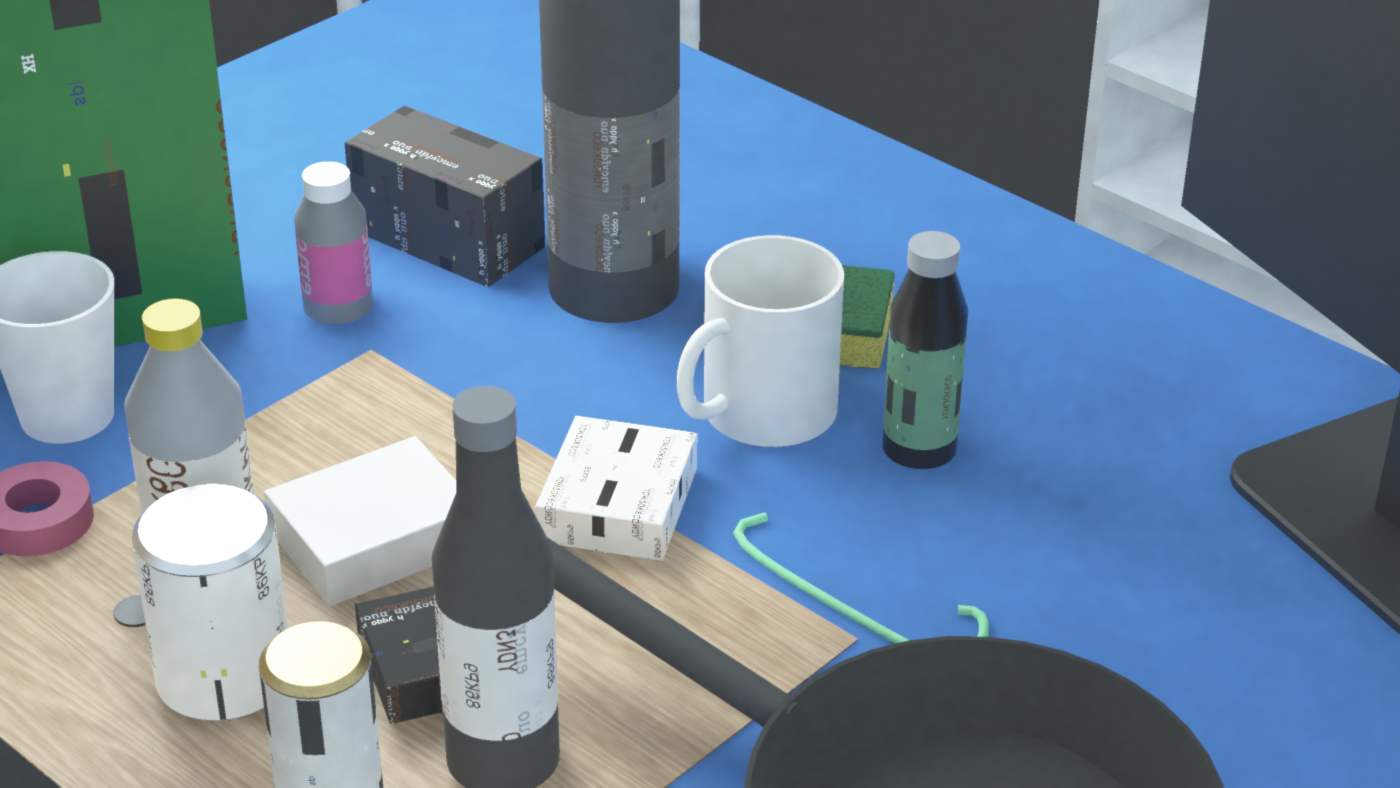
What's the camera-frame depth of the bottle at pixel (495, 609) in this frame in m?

1.24

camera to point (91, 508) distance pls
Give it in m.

1.49

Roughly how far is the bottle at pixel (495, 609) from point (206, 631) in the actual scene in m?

0.17

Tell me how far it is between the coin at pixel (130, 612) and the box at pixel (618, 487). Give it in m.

0.29

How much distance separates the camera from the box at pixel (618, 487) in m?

1.47

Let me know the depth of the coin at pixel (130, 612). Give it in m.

1.42

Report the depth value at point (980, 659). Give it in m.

1.35

